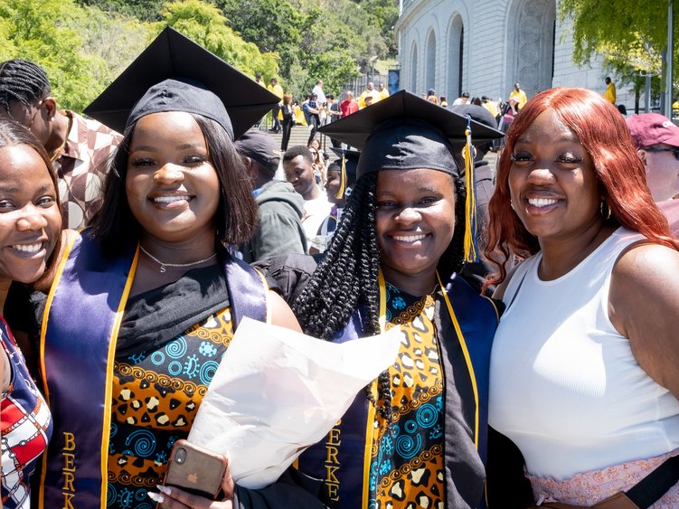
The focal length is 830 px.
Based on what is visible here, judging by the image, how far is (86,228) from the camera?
2457mm

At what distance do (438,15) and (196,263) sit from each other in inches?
1886

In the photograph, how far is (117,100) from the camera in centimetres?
270

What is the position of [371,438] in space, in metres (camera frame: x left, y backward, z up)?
(-0.09, -2.36, -0.52)

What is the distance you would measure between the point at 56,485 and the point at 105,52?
32.0 metres

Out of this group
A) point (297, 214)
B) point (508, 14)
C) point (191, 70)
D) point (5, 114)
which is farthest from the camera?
point (508, 14)

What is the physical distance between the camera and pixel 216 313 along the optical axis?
231cm

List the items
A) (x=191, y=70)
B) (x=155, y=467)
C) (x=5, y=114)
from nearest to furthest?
1. (x=155, y=467)
2. (x=191, y=70)
3. (x=5, y=114)

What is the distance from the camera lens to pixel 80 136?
184 inches

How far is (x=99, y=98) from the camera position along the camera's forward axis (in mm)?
2819

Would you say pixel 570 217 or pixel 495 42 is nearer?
pixel 570 217

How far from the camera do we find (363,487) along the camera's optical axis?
2355mm

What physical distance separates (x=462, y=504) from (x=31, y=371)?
1.25 m

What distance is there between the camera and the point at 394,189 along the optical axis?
2.62 m

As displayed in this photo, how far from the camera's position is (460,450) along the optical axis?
2.38 metres

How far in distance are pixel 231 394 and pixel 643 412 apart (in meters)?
1.14

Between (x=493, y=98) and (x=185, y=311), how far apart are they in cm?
3855

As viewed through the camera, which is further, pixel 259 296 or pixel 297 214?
pixel 297 214

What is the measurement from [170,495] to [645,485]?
1.29 meters

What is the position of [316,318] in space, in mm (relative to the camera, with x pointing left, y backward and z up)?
(68, -2463, -192)

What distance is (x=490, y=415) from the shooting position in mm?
2522

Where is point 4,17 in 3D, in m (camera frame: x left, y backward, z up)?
(10.08, -24.60, 7.14)

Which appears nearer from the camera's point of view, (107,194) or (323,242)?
(107,194)
